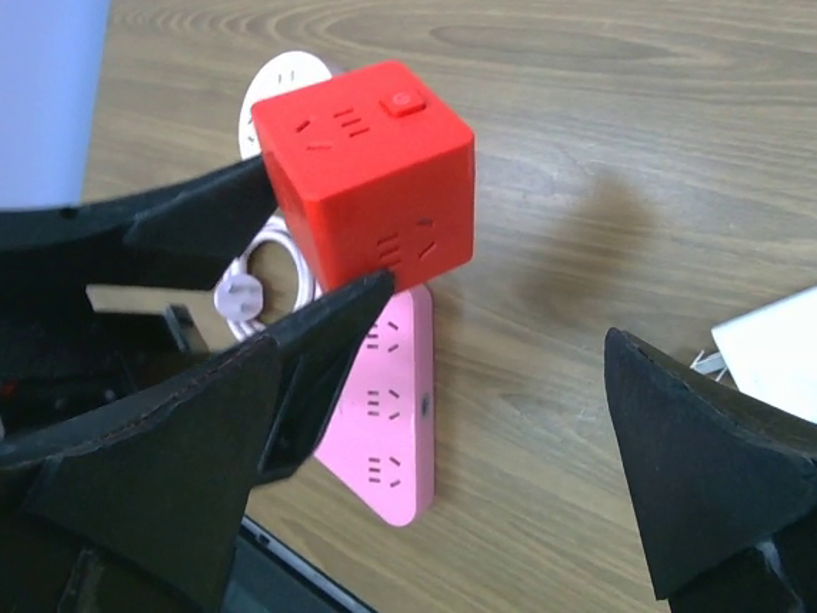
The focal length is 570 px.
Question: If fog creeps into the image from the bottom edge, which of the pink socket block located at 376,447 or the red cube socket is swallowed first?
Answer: The pink socket block

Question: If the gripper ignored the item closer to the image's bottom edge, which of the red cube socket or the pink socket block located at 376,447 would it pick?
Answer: The red cube socket

